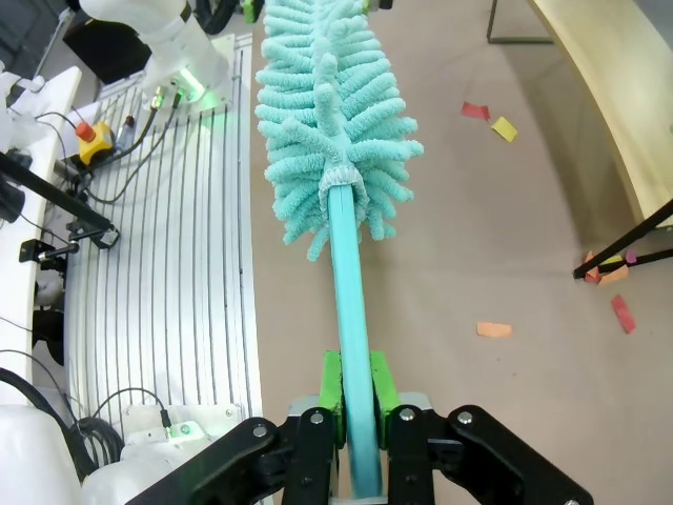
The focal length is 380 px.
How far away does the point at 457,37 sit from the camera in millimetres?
493

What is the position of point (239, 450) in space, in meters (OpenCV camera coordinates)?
(-0.022, 0.049, 0.091)

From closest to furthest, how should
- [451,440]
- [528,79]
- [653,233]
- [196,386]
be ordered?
[451,440] < [653,233] < [528,79] < [196,386]

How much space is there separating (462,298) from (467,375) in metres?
0.09

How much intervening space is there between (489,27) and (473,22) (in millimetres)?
31

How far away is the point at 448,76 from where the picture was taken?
0.48 metres

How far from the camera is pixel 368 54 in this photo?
15.4 centimetres

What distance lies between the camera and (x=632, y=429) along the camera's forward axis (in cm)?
30.2

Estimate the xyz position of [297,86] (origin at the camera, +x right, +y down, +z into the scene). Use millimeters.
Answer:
(-12, -75, 151)

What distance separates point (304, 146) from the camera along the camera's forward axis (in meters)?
0.15

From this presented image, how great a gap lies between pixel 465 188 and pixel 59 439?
0.51 meters

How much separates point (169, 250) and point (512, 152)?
0.55m

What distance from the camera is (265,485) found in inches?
3.79

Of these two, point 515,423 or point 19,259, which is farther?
point 19,259

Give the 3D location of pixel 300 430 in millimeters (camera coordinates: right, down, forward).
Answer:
(-7, 47, 101)

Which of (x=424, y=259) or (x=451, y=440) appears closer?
(x=451, y=440)

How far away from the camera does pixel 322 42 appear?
14.9cm

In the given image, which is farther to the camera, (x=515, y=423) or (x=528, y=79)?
(x=528, y=79)

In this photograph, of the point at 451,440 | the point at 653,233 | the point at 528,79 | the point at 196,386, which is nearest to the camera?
the point at 451,440

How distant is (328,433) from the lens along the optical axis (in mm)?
100

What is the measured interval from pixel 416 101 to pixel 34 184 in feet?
2.01

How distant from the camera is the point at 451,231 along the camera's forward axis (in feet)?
1.40

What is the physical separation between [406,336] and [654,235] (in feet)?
1.13
